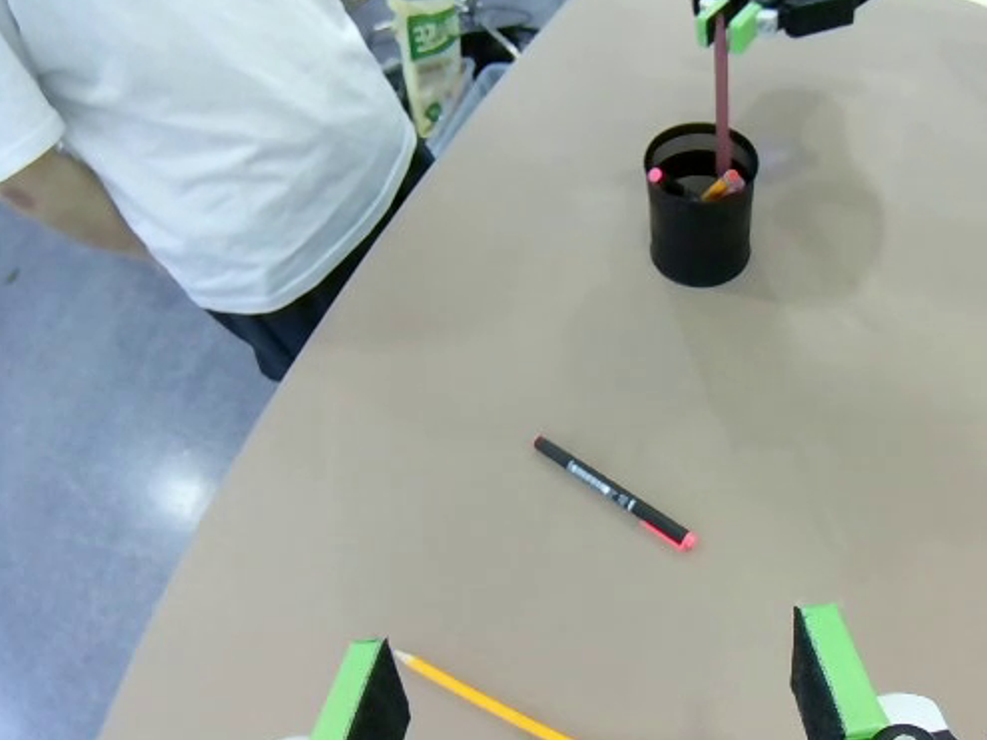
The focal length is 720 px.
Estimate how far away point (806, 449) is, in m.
0.49
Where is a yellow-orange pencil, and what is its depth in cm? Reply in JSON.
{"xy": [539, 733], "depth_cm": 43.0}
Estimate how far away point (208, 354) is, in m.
1.83
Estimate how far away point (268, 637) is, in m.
0.48
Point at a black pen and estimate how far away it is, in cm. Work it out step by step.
Location: (668, 529)
Edge pixels: (535, 443), (692, 545)
Apparent size = sqrt((692 - 535)**2 + (545 - 443)**2) = 187 px
Actual size ~ 13.3 cm
Depth = focal length * actual size / apparent size = 720 * 13.3 / 187 = 51.2 cm
